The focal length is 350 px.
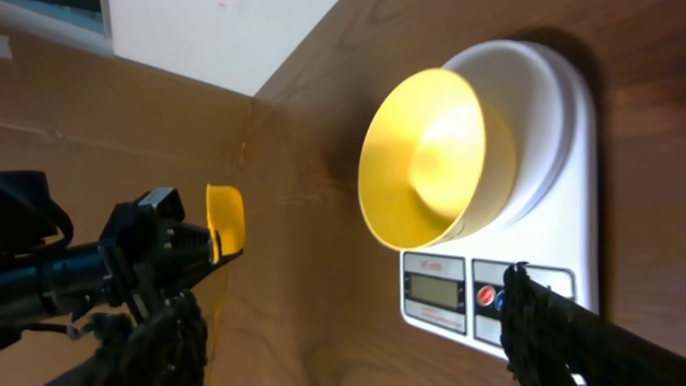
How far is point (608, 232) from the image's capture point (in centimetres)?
19.6

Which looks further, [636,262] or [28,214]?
[28,214]

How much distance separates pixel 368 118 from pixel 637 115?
286 millimetres

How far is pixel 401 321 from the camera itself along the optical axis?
32.8 centimetres

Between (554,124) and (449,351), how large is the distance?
0.614ft

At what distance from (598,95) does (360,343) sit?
1.013 ft

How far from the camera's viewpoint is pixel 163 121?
865mm

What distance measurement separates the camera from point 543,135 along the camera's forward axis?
194 millimetres

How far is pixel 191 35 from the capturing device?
0.729 metres

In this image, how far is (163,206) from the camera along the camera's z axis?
346 mm

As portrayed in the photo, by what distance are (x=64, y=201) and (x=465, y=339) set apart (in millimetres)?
851

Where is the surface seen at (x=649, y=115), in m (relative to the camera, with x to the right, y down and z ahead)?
(0.170, -0.042, 0.189)

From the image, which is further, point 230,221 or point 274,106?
point 274,106

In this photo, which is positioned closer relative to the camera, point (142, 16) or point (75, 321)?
point (75, 321)

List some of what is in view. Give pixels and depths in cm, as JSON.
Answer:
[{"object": "bowl", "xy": [430, 161], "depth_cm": 27.3}, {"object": "cardboard panel", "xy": [128, 118], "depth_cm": 82.5}, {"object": "scale", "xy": [563, 118], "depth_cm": 19.1}]

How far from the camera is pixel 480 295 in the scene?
23.9cm

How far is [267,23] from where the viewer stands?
26.30 inches

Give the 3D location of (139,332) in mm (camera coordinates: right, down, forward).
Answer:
(-44, 31, 76)
